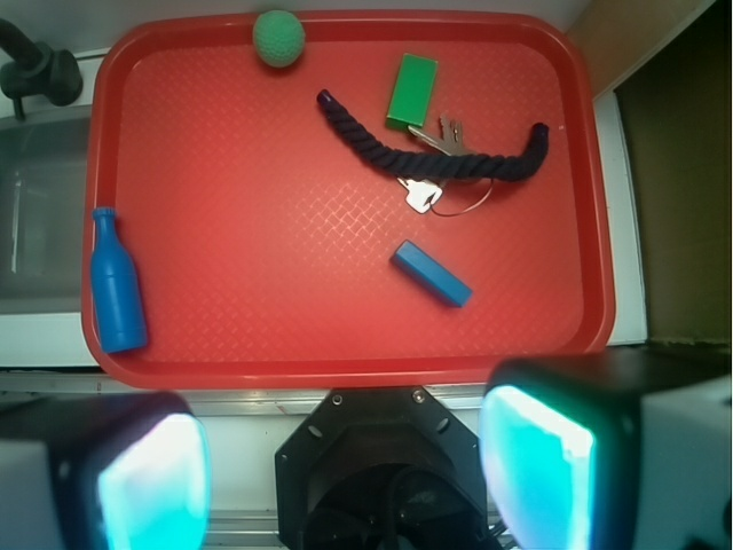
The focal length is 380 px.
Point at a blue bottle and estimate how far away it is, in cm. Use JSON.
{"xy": [118, 296], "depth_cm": 27.3}
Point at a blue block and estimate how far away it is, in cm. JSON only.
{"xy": [432, 274], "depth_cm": 28.7}
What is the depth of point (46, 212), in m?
0.309
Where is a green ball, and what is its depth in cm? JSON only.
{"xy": [277, 38], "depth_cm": 29.3}
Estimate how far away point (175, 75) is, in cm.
31.6
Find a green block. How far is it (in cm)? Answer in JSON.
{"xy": [412, 91], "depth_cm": 30.6}
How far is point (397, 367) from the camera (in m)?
0.284
